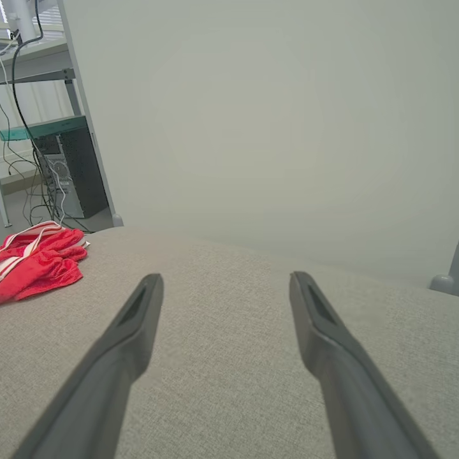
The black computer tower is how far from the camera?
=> about 1689 mm
